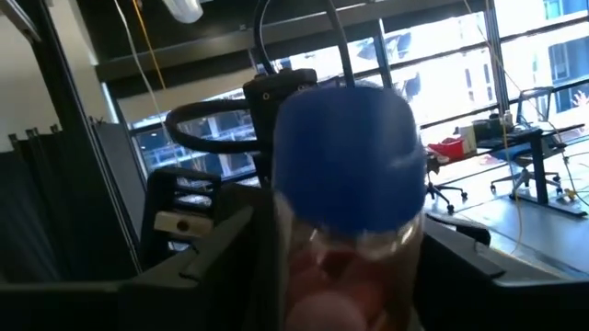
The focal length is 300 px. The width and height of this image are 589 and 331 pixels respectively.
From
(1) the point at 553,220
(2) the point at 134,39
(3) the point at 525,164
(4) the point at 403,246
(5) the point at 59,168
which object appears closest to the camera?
(4) the point at 403,246

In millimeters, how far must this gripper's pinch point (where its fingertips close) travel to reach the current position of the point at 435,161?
2499

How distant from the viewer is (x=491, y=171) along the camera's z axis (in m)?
3.89

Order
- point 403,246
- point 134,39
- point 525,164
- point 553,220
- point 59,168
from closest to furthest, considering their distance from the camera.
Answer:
point 403,246 < point 59,168 < point 553,220 < point 525,164 < point 134,39

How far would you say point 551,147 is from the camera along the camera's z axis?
2.88m

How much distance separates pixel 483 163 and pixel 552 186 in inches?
34.51

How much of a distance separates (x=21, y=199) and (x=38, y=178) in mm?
288

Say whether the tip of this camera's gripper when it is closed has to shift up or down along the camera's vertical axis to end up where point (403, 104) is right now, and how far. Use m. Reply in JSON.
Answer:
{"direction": "up", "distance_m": 0.035}

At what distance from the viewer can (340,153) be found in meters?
0.07

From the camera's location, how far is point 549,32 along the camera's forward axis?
3.66 metres

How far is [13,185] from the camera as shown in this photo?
2.39 m

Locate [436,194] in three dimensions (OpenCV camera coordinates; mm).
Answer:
(1717, 350, 3742)

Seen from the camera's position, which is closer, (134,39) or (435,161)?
(435,161)

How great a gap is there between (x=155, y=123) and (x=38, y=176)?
1.47 metres

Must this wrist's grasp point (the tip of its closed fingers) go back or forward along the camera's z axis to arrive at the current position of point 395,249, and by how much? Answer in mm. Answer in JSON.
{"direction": "back", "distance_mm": 32}

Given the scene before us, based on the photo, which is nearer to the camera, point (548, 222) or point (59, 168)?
point (59, 168)

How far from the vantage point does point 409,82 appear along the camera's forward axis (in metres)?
3.82

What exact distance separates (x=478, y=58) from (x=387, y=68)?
46.21 inches

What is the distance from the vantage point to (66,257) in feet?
7.97

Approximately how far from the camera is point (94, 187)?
2.39m

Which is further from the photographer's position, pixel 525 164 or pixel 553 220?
pixel 525 164

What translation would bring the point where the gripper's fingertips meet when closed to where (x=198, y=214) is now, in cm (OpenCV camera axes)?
(-6.8, 0.9, 5.9)

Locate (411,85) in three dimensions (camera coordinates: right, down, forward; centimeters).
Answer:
(143.5, -103.7, 382.3)

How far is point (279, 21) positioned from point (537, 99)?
3066 mm

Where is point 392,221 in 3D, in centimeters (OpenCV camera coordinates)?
(2.3, 1.4, 7.6)

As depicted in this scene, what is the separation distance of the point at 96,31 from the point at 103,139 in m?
1.69

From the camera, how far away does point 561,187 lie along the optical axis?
301.3 cm
